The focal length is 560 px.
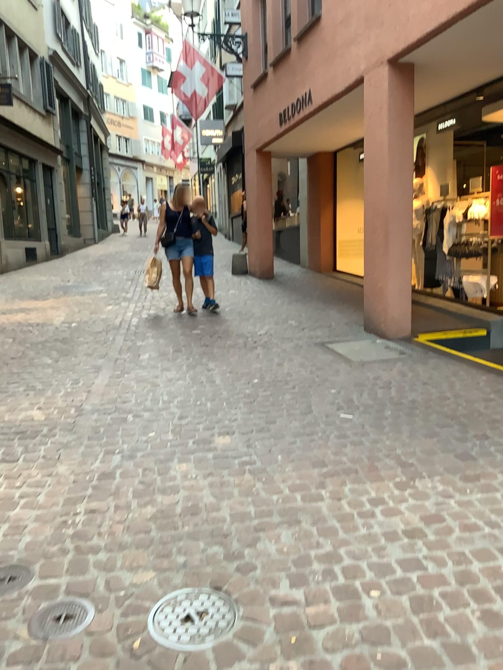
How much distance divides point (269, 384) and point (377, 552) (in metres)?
2.22

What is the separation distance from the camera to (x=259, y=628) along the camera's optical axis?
1.78m

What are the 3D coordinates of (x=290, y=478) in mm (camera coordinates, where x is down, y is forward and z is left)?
(755, 2775, -201)

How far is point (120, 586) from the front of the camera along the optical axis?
2.01m

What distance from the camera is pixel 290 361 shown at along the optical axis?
194 inches

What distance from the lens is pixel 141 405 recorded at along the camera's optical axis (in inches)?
153

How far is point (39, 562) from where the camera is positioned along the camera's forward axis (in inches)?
84.8

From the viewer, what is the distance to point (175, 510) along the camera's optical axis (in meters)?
2.51

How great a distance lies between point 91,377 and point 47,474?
1.74 m

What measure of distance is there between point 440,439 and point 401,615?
150 centimetres

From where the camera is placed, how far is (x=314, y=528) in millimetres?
2326

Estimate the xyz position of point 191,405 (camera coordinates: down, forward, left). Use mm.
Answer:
(543, 3873, 412)

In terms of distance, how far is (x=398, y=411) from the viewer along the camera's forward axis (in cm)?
364

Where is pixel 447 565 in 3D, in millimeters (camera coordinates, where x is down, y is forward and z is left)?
(878, 2055, -729)

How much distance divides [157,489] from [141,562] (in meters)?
0.58

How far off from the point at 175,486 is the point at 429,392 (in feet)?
6.86

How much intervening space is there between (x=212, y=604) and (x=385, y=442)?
1579 mm

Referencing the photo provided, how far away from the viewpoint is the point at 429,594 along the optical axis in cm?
190
